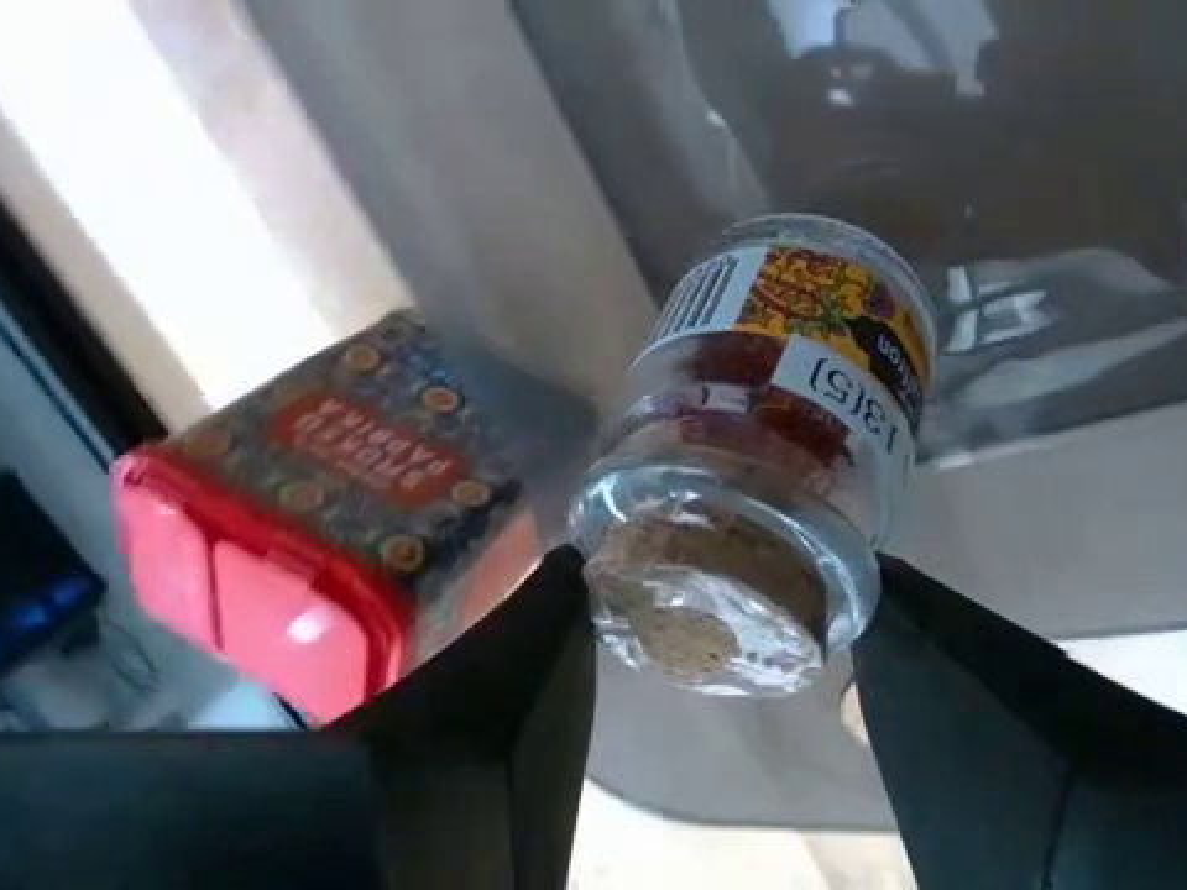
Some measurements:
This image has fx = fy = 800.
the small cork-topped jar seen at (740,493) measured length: 6.6 centimetres
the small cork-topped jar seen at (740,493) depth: 8.8 centimetres
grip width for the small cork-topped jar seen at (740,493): 3.6 centimetres
